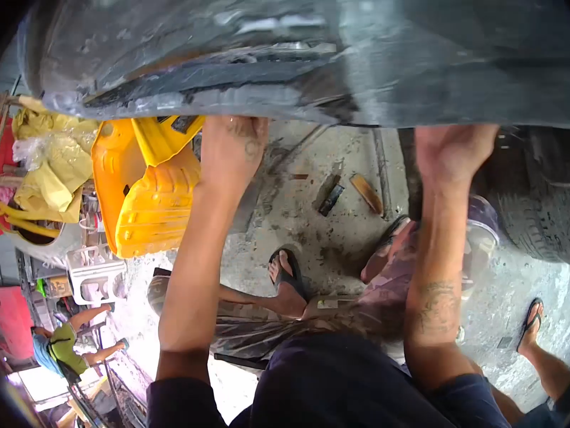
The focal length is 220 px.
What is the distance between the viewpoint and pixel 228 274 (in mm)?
888

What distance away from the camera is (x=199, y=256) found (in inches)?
9.01

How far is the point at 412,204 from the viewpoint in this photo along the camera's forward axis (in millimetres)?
236

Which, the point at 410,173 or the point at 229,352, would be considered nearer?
the point at 410,173

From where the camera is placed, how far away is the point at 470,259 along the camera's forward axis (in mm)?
200

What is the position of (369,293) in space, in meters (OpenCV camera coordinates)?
(0.154, 0.148, 0.364)

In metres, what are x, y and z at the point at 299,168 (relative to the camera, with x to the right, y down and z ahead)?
(0.051, -0.164, 0.777)

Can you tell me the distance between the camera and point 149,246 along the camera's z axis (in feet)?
1.457

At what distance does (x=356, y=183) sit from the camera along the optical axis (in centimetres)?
70.4

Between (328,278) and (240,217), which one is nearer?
(328,278)

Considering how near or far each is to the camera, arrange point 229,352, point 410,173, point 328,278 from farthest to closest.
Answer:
point 328,278 → point 229,352 → point 410,173

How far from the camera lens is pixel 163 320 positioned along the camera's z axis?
8.95 inches

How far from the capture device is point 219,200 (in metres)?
0.224

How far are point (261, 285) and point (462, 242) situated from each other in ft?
2.481

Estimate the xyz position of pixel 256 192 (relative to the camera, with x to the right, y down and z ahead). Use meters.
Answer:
(-0.107, -0.081, 0.827)

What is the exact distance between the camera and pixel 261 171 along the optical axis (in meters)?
0.821

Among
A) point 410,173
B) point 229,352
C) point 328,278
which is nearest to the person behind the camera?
point 410,173

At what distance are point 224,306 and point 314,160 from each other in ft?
1.820

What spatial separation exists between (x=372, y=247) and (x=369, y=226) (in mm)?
76

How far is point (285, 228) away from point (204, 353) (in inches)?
22.70

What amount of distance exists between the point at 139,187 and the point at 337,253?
24.61 inches

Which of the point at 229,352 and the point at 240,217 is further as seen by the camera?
the point at 240,217

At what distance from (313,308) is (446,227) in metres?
0.566
